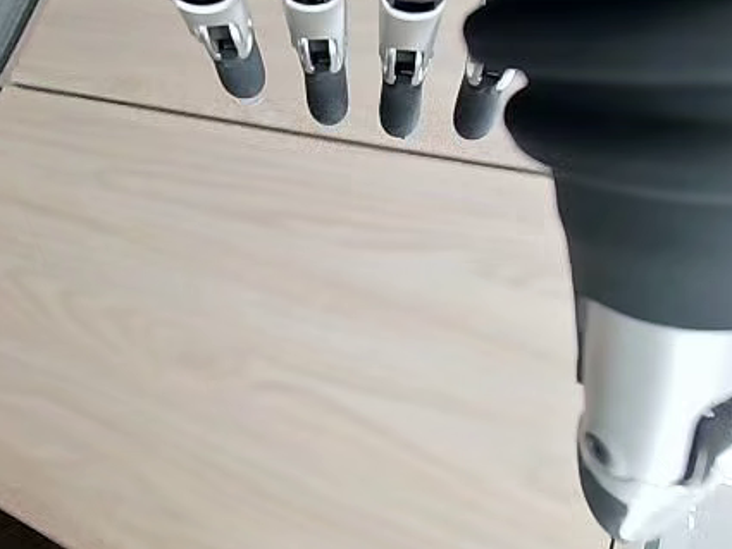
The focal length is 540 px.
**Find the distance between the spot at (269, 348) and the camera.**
The camera is separated from the spot at (269, 348) by 19.3 inches.

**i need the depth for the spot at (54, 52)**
The scene depth at the spot at (54, 52) is 27.0 inches.

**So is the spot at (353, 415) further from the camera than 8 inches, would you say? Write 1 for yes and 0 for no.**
1

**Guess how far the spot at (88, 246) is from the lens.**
The camera is separated from the spot at (88, 246) by 22.9 inches.

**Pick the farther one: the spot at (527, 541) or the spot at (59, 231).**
In this photo, of the spot at (527, 541) and the spot at (59, 231), the more distant one is the spot at (59, 231).

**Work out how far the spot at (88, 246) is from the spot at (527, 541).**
The Euclidean distance from the spot at (88, 246) to the spot at (527, 541) measures 20.1 inches.

